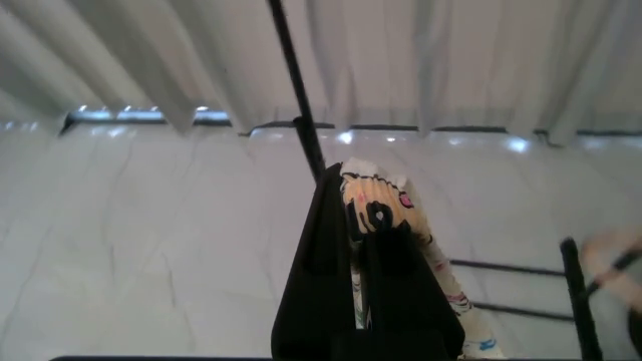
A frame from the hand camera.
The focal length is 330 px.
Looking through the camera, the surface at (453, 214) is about one hundred twenty-seven centimetres away.
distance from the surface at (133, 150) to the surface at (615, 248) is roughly two hundred twenty-seven centimetres
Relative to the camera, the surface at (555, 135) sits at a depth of one hundred thirty-one centimetres.
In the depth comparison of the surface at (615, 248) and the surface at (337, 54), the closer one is the surface at (615, 248).
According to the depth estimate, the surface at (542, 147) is one hundred thirty-six centimetres from the camera.
